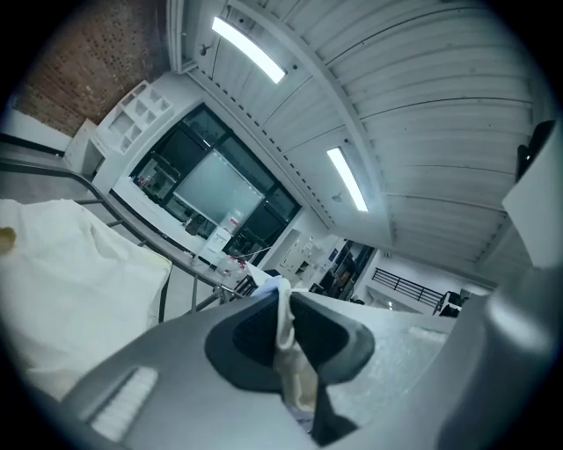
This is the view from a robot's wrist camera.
- From where this photo was taken, how far away is the point at x=238, y=135 (metres)? Digits only.
= 2.47
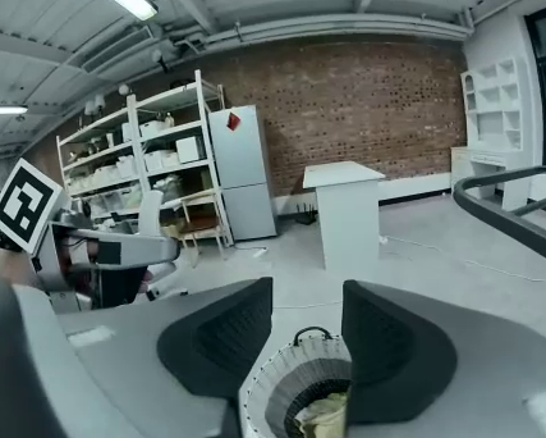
- From where this photo was taken, how far away is the point at x=399, y=32 (metres)? Digits only.
= 1.42
